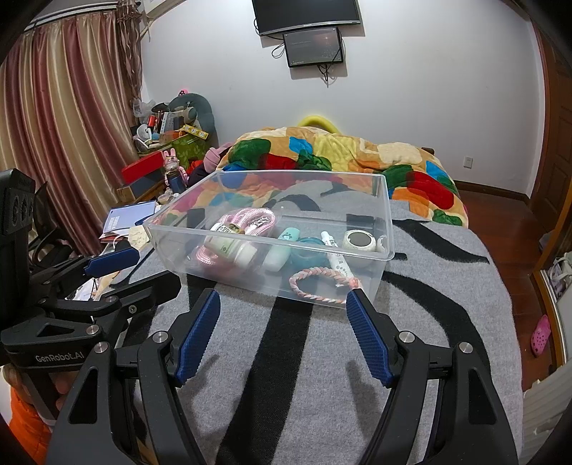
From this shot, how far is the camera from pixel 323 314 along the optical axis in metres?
0.190

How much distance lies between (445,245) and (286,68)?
5.491 feet

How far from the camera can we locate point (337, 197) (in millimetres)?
295

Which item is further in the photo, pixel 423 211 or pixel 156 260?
pixel 423 211

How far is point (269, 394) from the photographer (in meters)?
0.134

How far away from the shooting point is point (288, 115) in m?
1.562

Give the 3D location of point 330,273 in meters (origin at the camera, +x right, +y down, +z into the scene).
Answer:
(0.038, 0.028, 0.170)

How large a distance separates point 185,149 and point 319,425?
1826mm

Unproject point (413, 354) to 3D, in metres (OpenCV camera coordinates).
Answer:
(0.049, 0.043, 0.062)

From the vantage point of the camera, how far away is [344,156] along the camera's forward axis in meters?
0.787

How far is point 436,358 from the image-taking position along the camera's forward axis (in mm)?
63

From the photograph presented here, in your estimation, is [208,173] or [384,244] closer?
[384,244]

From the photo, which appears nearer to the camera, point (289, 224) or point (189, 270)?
point (189, 270)

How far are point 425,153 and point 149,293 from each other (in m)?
0.978

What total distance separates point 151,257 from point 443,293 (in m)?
0.386

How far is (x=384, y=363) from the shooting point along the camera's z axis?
0.212 feet

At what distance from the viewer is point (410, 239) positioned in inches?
10.02
